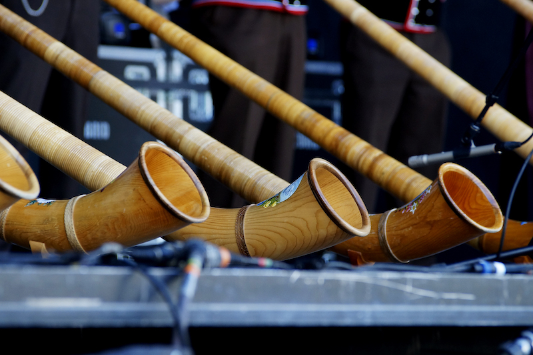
To grasp the dark leather band on horn at (384, 237), the gripper must open about 2 cm.
A straight line from the dark leather band on horn at (384, 237) to the flared horn opening at (174, 183) would be 52 cm long.
Judging from the image, the flared horn opening at (174, 183) is about 19 cm long.
